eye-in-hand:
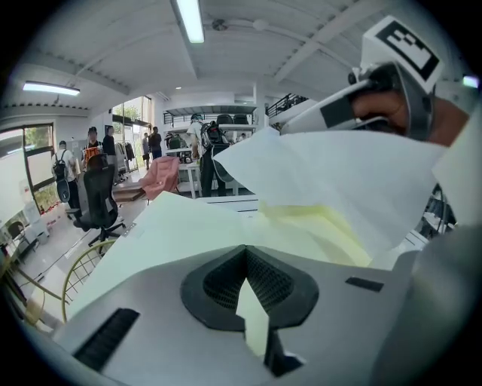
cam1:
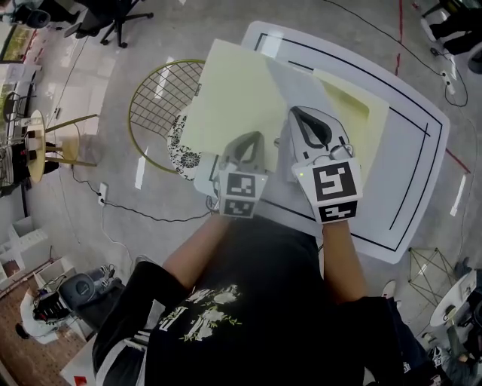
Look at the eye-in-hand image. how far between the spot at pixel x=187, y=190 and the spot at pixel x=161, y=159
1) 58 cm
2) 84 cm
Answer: 2) 84 cm
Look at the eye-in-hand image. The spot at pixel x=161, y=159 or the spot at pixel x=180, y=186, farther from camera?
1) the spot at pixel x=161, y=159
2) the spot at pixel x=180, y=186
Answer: 2) the spot at pixel x=180, y=186
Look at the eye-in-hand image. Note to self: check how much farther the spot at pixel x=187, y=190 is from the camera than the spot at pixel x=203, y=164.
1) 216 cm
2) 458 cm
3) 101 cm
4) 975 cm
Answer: 3) 101 cm
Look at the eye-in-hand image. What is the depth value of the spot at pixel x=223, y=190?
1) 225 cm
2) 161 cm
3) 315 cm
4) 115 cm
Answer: 2) 161 cm
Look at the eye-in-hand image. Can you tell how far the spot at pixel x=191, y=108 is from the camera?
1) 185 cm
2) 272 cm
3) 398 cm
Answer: 1) 185 cm
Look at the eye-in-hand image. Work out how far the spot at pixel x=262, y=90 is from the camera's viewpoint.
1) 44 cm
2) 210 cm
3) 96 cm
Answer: 2) 210 cm
